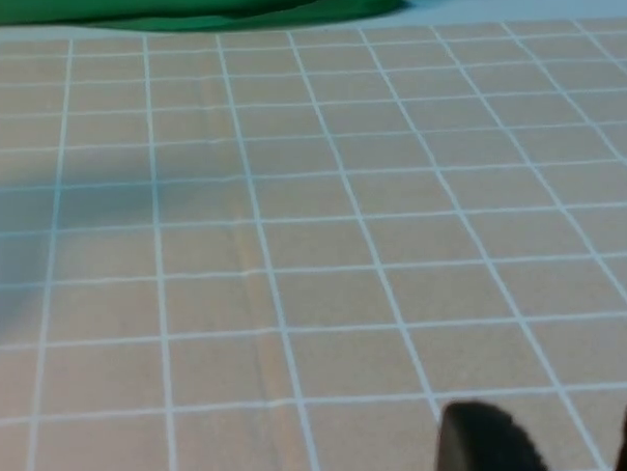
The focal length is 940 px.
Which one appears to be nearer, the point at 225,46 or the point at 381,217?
the point at 381,217

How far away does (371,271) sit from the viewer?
1.367 ft

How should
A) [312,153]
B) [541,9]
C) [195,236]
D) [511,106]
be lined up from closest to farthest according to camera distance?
[195,236]
[312,153]
[511,106]
[541,9]

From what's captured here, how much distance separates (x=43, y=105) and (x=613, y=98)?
13.02 inches

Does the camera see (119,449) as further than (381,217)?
No

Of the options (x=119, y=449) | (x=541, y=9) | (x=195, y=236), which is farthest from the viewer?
(x=541, y=9)

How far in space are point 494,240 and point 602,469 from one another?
5.25 inches

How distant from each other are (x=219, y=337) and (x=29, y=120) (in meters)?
0.21

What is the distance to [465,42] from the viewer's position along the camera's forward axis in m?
0.63

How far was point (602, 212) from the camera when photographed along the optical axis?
469 millimetres

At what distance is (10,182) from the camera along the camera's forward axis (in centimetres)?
45.5

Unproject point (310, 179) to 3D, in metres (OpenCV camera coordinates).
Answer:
(-0.002, -0.028, 0.476)

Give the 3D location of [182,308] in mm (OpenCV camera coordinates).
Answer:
(-54, 30, 384)

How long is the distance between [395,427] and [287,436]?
0.128 ft

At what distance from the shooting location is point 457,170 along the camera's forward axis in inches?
19.42

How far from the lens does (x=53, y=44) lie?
0.59 m

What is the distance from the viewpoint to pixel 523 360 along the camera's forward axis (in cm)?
37.8

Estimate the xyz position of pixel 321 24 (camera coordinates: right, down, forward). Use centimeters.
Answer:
(0.6, -14.4, 64.4)

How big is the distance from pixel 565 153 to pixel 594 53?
140 mm

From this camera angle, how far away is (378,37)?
2.063 ft

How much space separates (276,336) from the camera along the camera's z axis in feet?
1.23

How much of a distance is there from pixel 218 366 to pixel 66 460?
2.77 inches

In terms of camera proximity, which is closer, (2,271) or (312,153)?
(2,271)
